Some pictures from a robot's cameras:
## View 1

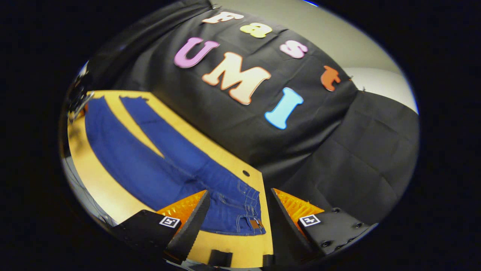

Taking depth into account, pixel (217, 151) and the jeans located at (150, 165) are 43.0 cm apart.
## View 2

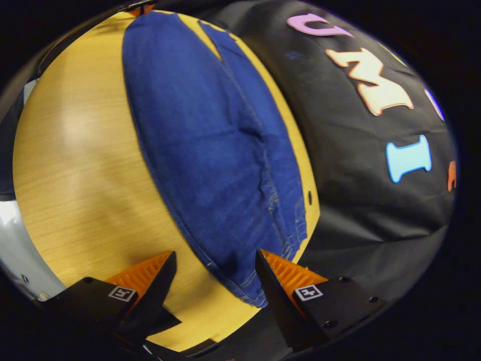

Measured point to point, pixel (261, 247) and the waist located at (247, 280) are 6.3 cm apart.
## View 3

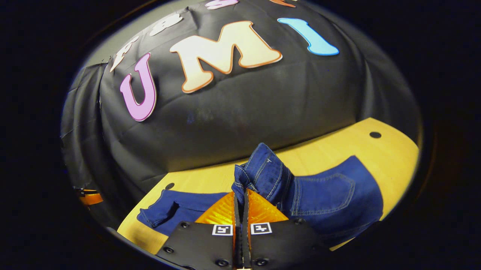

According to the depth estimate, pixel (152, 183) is 62.6 cm from the camera.
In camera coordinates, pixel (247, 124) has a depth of 41.5 cm.
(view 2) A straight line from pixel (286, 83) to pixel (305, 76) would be 9.0 cm long.
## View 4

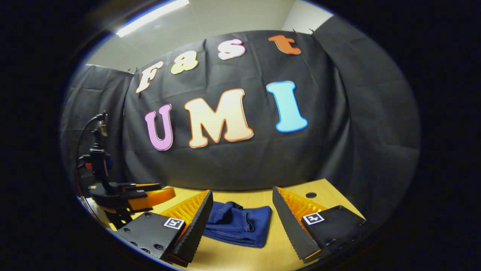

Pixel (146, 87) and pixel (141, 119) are 30.9 cm apart.
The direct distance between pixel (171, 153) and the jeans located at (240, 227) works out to 65.1 cm.
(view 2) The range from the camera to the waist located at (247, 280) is 17.7 cm.
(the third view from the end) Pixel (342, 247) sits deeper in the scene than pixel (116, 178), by 52.6 cm.
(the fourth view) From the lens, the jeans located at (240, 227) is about 29.9 cm away.
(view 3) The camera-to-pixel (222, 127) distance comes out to 42.7 cm.
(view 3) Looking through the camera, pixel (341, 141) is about 31.8 cm away.
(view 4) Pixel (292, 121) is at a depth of 58.6 cm.
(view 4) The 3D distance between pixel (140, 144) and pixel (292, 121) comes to 114.8 cm.
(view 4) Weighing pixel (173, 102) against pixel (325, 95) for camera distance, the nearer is pixel (325, 95).
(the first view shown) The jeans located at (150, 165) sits 29.1 cm from the camera.
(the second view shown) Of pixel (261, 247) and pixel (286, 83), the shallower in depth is pixel (261, 247).
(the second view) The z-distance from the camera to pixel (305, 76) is 43.5 cm.
